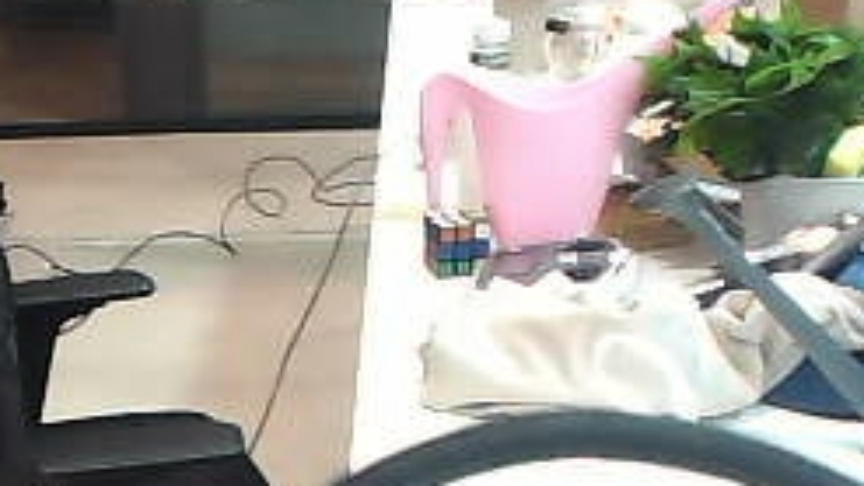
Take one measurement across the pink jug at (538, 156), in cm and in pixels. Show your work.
Physical span ≈ 16.4 cm
Opposite edges: (531, 79), (546, 243)
Apparent span = √((546 - 531)² + (243 - 79)²) = 165 px
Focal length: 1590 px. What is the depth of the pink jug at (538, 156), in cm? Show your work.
Depth = focal length × physical span / apparent span = 1590 × 16.4 / 165 = 158.0 cm
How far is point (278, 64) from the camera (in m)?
4.797
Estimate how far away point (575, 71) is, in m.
2.107
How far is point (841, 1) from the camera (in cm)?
200.4
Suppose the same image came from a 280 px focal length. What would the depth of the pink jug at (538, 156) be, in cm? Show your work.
Depth = focal length × physical span / apparent span = 280 × 16.4 / 165 = 27.8 cm
